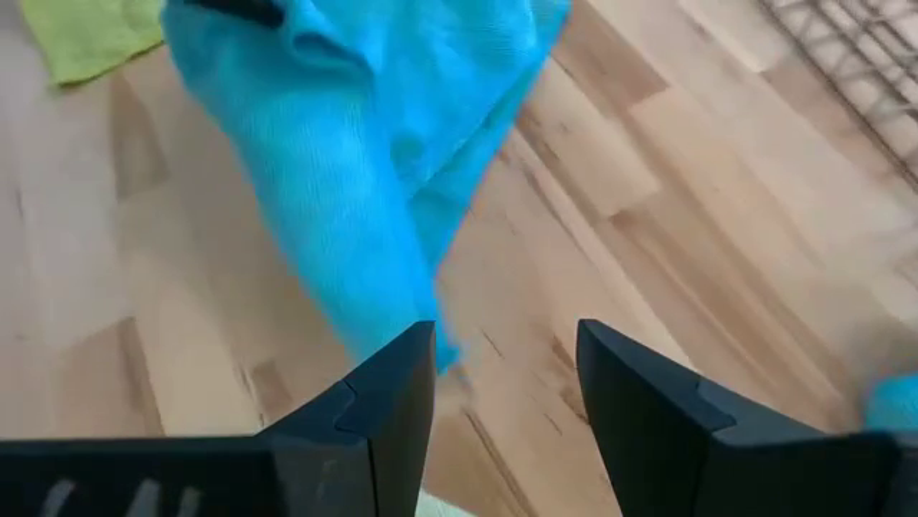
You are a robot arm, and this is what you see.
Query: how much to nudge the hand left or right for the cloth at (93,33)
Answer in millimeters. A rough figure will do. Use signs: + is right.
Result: -258
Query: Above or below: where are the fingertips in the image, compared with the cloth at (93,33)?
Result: below
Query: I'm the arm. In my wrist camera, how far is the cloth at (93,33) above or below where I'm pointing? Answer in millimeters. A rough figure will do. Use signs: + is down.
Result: -88
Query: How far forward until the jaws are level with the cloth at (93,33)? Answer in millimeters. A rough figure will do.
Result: 240
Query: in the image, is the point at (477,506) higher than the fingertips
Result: no
